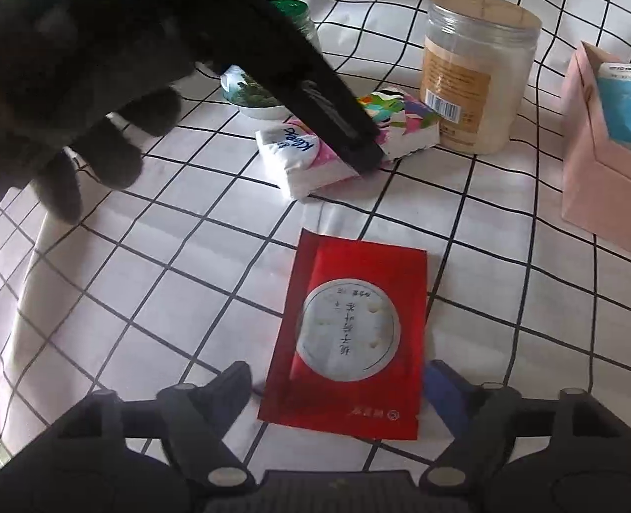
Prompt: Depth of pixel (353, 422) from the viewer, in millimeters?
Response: Around 128 millimeters.

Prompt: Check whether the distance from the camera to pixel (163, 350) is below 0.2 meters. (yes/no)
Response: yes

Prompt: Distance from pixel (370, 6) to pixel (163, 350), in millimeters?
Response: About 364 millimeters apart.

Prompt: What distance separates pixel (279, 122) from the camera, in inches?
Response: The camera is 9.4 inches from pixel (279, 122).

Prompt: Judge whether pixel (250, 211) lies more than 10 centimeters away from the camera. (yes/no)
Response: yes

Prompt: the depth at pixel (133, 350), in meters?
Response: 0.154 meters from the camera.

